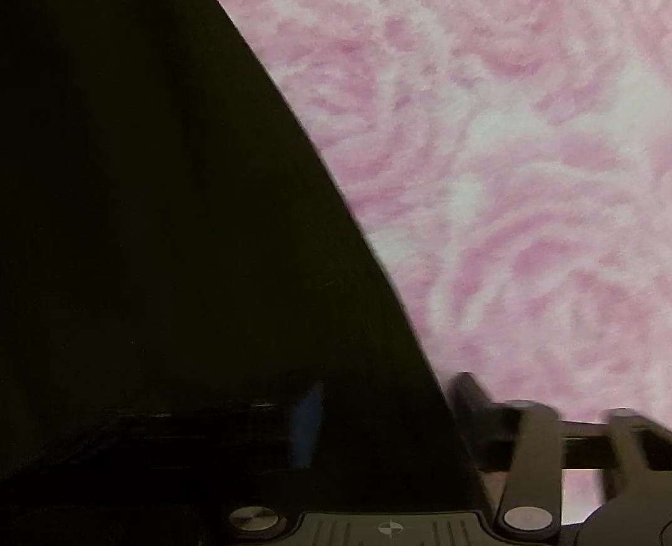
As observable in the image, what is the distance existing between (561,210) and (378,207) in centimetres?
7.8

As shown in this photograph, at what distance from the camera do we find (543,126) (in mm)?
184

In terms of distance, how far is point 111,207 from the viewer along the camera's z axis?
156mm

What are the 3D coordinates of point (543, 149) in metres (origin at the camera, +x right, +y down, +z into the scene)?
(0.087, -0.053, 0.183)

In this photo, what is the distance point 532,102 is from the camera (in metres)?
0.184

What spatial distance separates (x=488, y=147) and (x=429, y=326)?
0.078 m

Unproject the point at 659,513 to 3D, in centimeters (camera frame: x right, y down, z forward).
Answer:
(4.5, 3.5, 4.9)

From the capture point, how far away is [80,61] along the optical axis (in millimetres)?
158

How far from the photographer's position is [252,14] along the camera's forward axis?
0.193m

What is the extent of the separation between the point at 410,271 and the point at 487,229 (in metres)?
0.036

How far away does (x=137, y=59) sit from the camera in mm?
158

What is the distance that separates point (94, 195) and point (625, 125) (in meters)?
0.226

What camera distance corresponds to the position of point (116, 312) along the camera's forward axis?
155mm

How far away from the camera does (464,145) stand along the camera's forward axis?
0.185m

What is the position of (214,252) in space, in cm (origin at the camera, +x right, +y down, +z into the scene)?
(-4.1, -0.7, 15.6)

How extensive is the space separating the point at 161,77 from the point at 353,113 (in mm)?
80

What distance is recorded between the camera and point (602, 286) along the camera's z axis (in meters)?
0.179

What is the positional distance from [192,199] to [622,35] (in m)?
0.215
